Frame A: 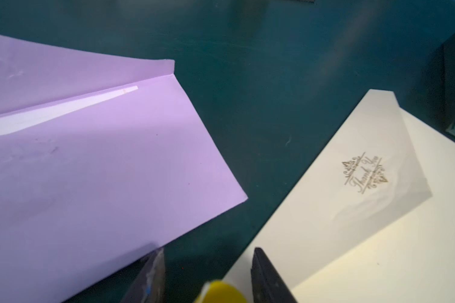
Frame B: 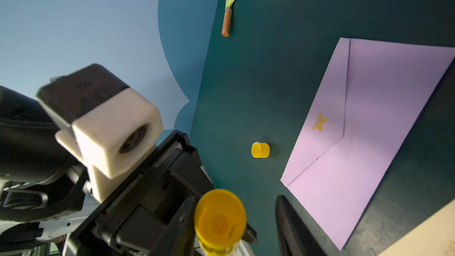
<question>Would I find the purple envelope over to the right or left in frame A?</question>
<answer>left</answer>
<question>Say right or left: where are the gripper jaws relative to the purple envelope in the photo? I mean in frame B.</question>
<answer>left</answer>
